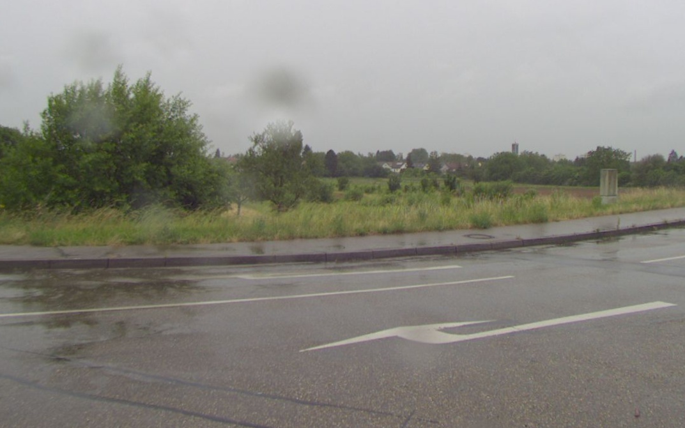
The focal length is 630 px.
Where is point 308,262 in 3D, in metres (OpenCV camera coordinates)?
(-0.63, 0.84, 11.47)

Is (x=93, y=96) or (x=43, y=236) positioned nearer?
(x=43, y=236)

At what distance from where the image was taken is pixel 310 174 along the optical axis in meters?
48.2

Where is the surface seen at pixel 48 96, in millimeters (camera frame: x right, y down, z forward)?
(-11504, -4378, 23917)

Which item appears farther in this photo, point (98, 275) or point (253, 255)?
point (253, 255)

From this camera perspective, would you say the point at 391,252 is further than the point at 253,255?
Yes

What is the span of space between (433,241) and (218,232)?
5.45 m

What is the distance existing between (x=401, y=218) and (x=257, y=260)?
19.8 feet

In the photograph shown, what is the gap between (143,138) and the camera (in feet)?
66.7

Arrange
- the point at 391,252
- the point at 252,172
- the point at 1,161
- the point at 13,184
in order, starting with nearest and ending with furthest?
the point at 391,252 → the point at 13,184 → the point at 1,161 → the point at 252,172

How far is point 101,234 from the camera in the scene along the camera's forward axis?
1366 cm

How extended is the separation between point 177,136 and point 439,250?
12.9 meters

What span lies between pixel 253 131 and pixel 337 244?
34.8 metres

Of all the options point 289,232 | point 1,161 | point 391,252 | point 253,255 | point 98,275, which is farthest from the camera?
point 1,161

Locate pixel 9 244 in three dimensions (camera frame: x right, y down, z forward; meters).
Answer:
(-7.06, 0.62, 13.17)

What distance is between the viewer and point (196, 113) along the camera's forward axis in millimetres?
24384

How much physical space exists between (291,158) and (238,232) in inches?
1477

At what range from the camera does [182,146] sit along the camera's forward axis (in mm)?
22057

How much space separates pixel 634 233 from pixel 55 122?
1830cm

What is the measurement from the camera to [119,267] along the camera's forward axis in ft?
36.1

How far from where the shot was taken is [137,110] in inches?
846

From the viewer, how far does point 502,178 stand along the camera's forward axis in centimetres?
7283

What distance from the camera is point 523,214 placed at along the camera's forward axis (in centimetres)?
1814
